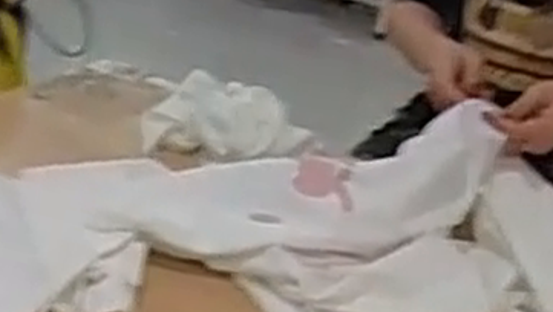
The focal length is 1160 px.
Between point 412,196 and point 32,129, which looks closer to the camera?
point 412,196

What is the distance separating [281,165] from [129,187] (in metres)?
0.170

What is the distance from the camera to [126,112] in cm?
158.1

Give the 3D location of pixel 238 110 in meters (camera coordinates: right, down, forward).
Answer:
(-0.046, -0.054, 1.395)

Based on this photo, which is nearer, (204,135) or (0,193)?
(0,193)

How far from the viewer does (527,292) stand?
116.1 cm

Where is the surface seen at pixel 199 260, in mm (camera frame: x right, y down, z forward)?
(-77, 105, 1161)

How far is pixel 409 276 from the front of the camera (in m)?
1.134

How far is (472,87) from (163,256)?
17.00 inches

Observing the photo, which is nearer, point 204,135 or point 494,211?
point 494,211

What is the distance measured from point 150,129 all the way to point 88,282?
375mm

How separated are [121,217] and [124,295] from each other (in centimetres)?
11.3

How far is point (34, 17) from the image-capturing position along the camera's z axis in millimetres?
2255

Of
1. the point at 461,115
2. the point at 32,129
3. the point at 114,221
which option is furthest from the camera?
the point at 32,129

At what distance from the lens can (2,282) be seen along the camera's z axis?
106.0cm

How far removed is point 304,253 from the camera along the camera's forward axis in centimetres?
116.9

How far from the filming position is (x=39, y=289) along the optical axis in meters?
1.066

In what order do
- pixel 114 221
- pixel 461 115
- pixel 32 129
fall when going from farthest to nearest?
pixel 32 129 > pixel 461 115 > pixel 114 221

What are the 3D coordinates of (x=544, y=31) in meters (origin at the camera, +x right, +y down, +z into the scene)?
(0.328, -0.152, 1.453)

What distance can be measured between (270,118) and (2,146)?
35.4cm

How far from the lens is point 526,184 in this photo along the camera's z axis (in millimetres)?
1294

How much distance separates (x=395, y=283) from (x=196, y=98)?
0.400 meters

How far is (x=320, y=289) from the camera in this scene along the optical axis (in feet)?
3.712
